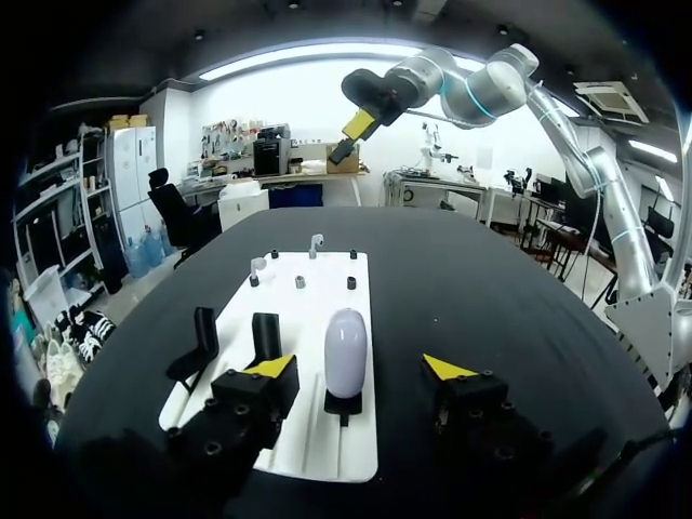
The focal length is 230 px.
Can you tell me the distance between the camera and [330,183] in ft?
9.170

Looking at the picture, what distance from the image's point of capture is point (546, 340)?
7.30 inches

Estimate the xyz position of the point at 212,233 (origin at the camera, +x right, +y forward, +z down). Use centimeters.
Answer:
(-164.3, 209.8, -43.2)

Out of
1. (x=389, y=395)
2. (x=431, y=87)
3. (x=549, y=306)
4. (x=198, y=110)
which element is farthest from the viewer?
(x=198, y=110)

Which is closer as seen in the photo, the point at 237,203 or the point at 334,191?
the point at 237,203

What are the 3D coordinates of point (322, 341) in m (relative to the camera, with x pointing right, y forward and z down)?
(-0.034, 0.188, 0.059)

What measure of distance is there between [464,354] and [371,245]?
26.1cm

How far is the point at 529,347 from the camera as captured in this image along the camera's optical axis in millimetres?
181

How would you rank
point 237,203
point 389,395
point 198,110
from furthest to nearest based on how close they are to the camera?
1. point 198,110
2. point 237,203
3. point 389,395

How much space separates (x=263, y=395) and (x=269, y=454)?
7.4 cm

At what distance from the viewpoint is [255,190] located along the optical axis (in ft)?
6.433

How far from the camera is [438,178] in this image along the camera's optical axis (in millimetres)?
2102

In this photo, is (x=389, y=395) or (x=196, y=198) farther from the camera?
(x=196, y=198)

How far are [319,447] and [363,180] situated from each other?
2992mm

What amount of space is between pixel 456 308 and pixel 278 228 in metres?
0.410

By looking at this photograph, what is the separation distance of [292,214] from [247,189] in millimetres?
1719

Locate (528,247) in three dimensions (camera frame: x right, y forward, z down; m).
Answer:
(2.116, 2.336, -0.322)

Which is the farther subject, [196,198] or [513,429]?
[196,198]

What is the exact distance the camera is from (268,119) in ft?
7.924

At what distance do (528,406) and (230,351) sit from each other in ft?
0.835

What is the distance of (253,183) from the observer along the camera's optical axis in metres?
1.935

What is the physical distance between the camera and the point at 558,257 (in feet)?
7.412

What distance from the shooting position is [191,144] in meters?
2.463
